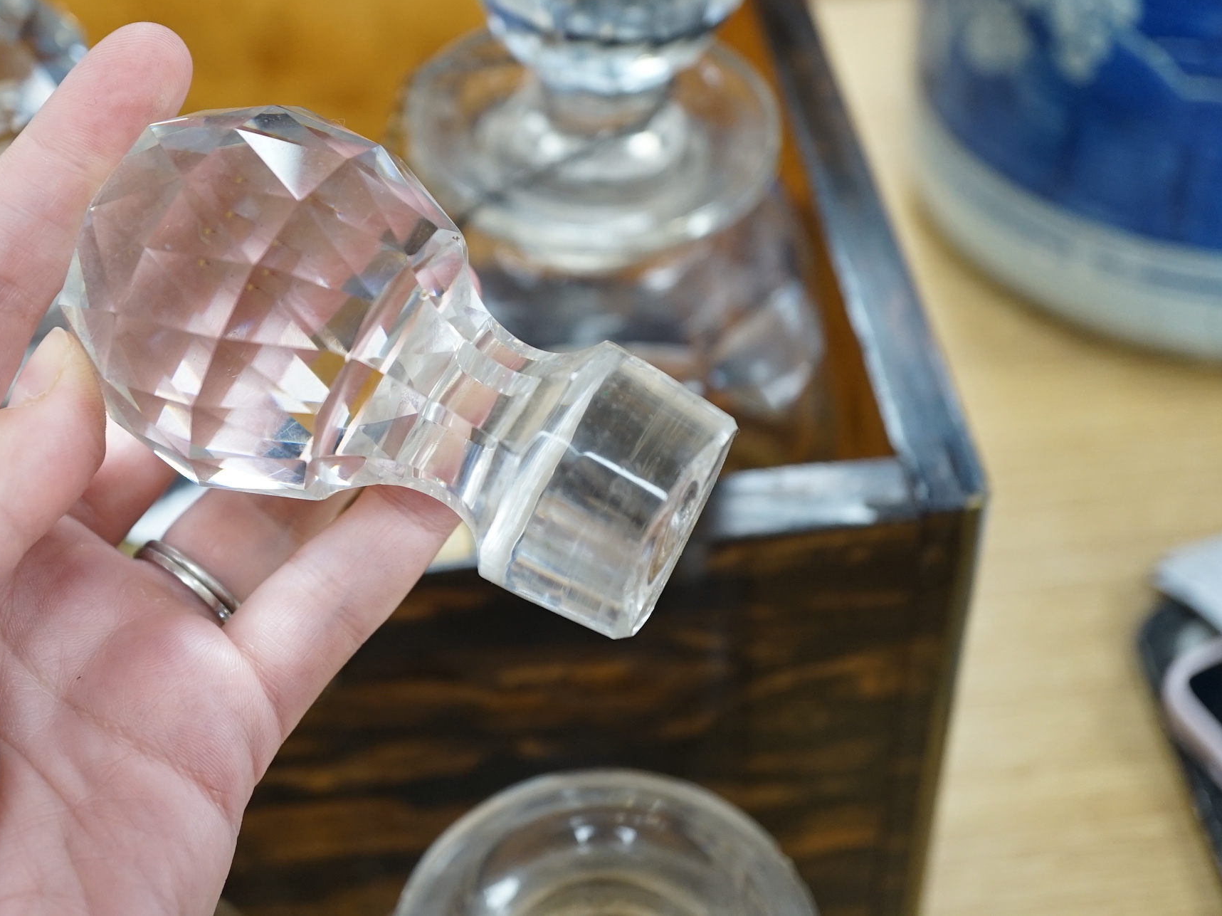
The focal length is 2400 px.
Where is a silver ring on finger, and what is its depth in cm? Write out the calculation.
Location: (191, 577)
Endpoints: (146, 544), (234, 611)
Apparent size = √((234 - 146)² + (611 - 544)²) = 111 px
Physical size ≈ 1.6 cm
Distance from the camera = focal length × physical size / apparent size = 2400 × 1.6 / 111 = 34.6 cm
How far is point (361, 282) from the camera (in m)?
0.31
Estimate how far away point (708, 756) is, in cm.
38.6
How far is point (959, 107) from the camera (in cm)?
47.5
